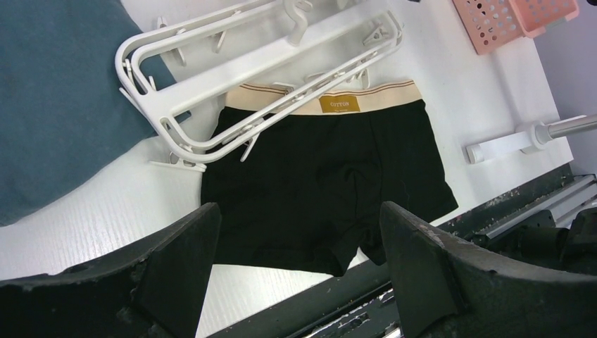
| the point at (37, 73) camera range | 25 cm. |
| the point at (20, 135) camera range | 24 cm. |
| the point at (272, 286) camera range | 33 cm. |
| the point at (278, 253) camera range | 33 cm. |
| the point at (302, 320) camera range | 34 cm. |
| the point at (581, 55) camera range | 62 cm. |
